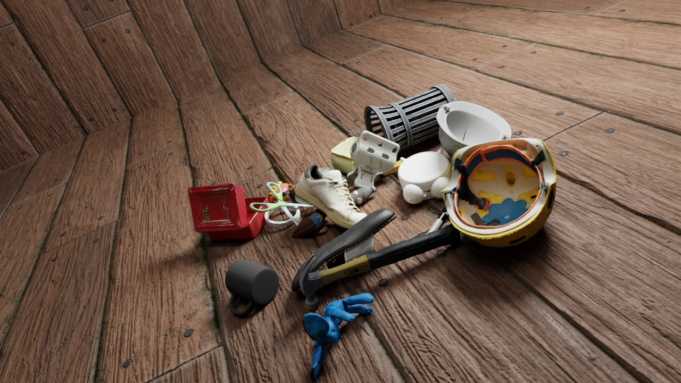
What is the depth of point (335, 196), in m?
1.106
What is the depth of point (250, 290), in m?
0.989
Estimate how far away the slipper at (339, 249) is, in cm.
101.8
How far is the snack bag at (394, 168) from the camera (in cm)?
131.7
